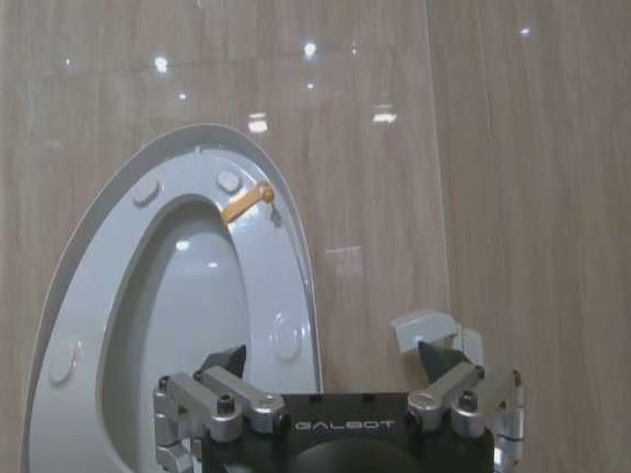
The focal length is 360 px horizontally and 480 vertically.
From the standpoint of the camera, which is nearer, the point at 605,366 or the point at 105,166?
the point at 605,366

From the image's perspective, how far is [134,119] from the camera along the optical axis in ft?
2.806

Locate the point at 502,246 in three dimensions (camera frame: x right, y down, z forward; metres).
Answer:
(0.292, 0.011, 0.556)

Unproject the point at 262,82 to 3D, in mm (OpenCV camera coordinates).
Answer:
(-126, -274, 864)

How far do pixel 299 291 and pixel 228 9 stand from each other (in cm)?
64.3

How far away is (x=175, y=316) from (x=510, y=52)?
22.30 inches

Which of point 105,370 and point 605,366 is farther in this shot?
point 105,370

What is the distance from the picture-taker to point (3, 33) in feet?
2.905

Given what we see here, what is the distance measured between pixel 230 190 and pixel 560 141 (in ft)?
1.417

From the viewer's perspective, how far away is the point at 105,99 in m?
0.862

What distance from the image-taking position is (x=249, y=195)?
21.37 inches

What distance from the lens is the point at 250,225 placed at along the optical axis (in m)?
0.527

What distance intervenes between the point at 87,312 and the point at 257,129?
0.478 meters

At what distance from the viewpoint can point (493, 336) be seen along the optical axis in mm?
594

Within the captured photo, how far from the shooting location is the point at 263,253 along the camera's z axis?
1.674 ft

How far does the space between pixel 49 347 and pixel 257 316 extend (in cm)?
28.2

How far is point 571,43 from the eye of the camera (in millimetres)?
385

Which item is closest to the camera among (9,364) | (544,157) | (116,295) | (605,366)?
(605,366)

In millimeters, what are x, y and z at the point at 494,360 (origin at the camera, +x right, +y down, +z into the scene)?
(296, 152, 586)

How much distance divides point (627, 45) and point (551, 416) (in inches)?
12.66

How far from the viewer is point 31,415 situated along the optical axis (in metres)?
0.448

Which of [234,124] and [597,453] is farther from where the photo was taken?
[234,124]

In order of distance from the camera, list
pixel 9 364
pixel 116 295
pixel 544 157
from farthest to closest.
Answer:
pixel 9 364, pixel 116 295, pixel 544 157
